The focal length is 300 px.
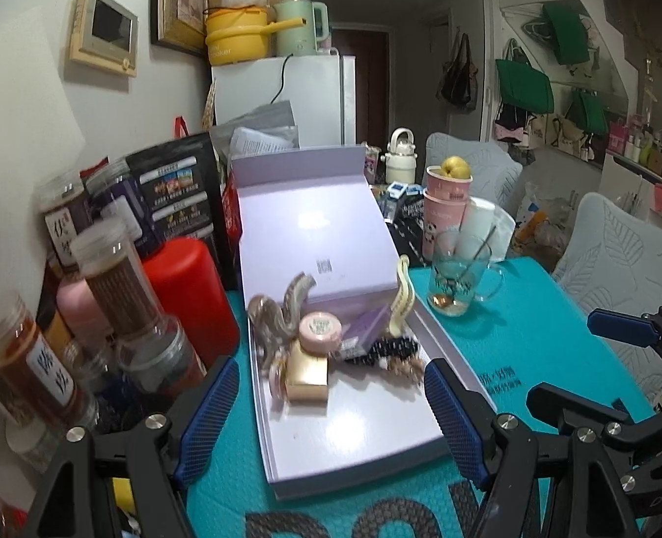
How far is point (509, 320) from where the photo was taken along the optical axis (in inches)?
16.40

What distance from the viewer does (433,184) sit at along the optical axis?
0.497m

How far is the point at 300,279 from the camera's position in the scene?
0.358 meters

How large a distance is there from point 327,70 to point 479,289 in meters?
0.884

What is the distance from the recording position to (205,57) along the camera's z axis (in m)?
0.907

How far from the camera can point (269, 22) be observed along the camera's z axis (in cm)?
77.2

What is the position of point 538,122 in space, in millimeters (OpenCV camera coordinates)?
(1475, -1060, 1582)

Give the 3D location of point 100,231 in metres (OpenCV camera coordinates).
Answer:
(-0.195, -0.034, 0.199)

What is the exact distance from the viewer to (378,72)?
3257 millimetres

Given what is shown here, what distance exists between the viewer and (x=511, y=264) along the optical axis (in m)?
0.533

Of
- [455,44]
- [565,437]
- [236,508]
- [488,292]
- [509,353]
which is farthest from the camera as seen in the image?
[455,44]

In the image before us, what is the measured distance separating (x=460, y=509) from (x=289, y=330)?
27.3 centimetres

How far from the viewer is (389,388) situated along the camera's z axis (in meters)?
0.329

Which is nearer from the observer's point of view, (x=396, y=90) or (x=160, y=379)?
(x=160, y=379)

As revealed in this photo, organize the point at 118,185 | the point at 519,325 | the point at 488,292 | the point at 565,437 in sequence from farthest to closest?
the point at 488,292, the point at 519,325, the point at 118,185, the point at 565,437

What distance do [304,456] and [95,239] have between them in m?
0.279

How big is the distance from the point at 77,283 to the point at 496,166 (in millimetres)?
872

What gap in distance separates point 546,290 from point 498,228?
15.4cm

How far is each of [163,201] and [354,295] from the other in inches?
11.37

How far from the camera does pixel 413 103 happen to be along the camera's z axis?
9.516 ft

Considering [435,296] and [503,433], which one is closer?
[503,433]

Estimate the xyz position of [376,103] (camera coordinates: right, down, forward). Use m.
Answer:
(0.595, -2.163, 3.497)

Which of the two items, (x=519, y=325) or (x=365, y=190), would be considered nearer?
(x=519, y=325)
